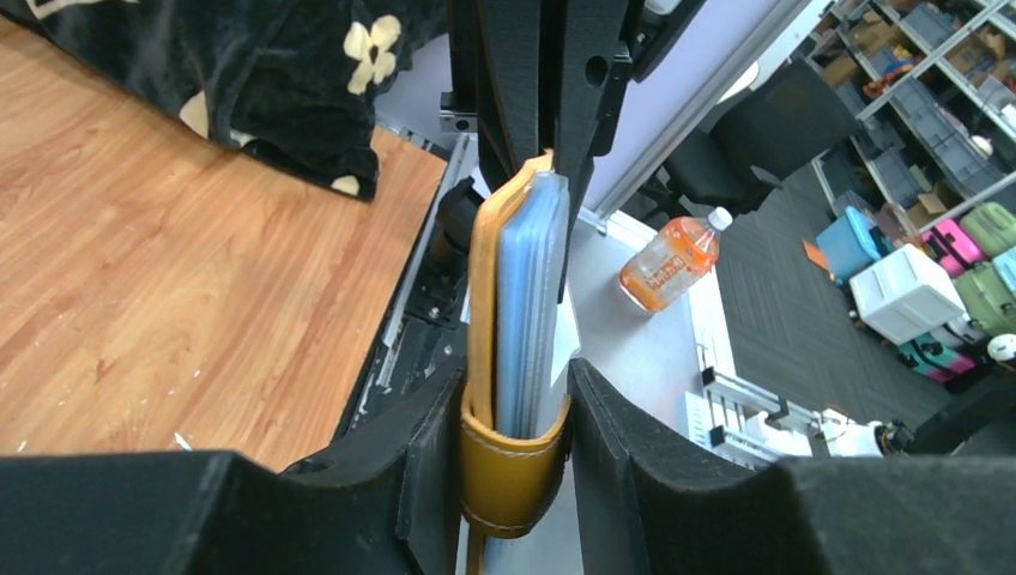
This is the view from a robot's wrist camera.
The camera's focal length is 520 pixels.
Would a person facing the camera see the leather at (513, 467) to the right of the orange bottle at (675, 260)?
yes

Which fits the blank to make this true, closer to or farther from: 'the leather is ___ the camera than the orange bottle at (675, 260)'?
closer to

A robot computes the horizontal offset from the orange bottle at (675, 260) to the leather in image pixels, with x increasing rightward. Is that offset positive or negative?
negative

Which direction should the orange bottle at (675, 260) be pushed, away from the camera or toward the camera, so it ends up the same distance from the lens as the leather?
toward the camera

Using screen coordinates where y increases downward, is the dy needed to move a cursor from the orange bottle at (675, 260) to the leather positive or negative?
positive

